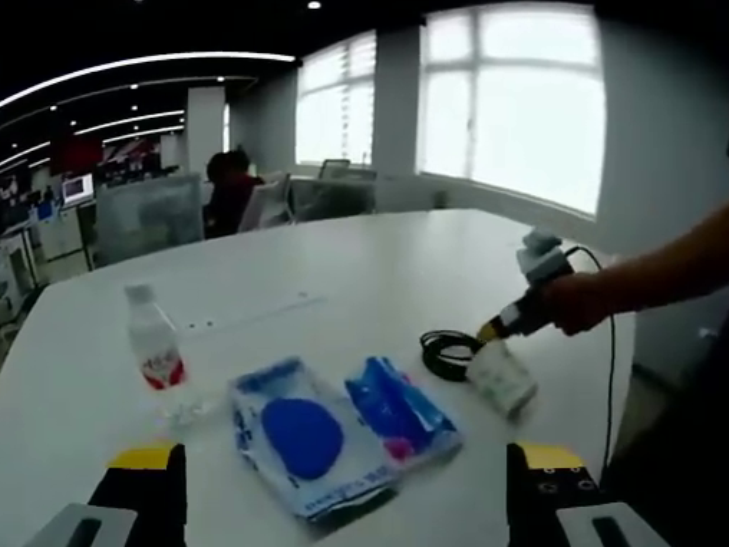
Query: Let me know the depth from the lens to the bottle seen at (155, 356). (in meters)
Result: 0.240 m
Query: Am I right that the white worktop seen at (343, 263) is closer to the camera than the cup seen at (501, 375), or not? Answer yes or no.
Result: No
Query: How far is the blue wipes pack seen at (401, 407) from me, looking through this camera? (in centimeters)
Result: 30.0 cm
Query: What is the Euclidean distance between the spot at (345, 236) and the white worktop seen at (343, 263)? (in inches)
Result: 10.3 in
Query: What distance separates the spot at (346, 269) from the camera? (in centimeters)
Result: 74.5 cm
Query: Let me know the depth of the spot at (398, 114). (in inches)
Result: 118.4 in
